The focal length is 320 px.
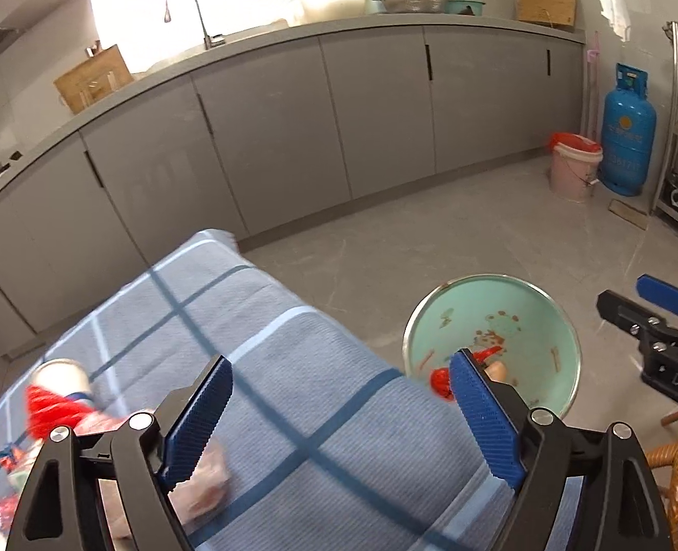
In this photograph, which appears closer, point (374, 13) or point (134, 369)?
point (134, 369)

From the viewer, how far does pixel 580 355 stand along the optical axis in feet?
0.900

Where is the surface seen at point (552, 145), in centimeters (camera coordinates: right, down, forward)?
(94.5, -57.1, 107.8)

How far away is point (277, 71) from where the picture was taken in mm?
850

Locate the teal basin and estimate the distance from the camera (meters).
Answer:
(537, 315), 0.360 meters

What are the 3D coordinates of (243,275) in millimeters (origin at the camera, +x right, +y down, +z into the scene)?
(-105, 0, 336)

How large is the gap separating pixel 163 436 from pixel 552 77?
1.937 m

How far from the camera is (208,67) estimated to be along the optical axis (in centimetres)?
76.4

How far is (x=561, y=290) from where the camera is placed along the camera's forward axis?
0.820m

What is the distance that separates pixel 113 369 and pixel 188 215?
89.7cm

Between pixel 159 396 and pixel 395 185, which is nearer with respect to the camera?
pixel 159 396

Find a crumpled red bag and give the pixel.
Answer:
(55,409)

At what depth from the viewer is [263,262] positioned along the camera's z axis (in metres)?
1.175

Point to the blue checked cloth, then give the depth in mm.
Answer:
(290, 448), 186 mm

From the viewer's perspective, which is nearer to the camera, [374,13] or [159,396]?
[159,396]

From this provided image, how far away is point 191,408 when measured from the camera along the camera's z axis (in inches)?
3.08

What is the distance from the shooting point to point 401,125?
110.8 centimetres

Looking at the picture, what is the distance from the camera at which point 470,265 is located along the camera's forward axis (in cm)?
97.9

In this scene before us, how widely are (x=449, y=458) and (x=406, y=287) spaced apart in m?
0.819

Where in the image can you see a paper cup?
(66,371)

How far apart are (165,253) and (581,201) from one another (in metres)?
1.803
